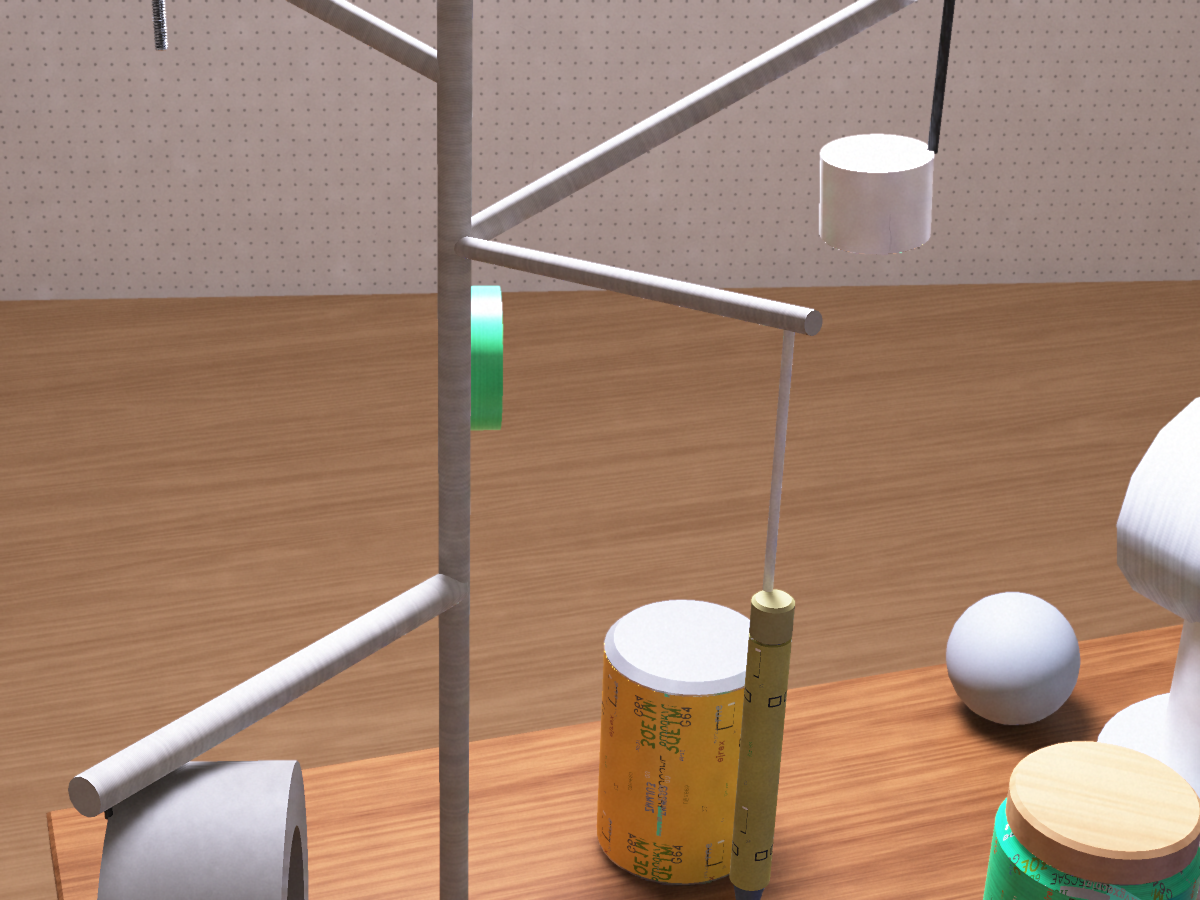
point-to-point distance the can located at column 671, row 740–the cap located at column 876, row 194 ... 299 mm
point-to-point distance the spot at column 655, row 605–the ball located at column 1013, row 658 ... 197 mm
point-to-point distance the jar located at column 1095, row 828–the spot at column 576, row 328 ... 2564 mm
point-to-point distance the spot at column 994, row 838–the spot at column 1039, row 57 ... 2732 mm
